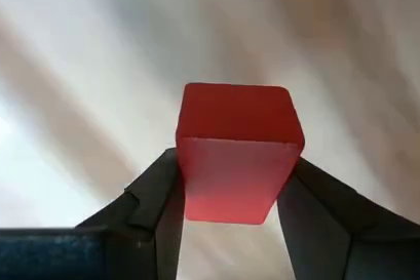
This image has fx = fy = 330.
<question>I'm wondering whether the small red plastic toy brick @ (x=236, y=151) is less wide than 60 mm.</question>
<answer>yes</answer>
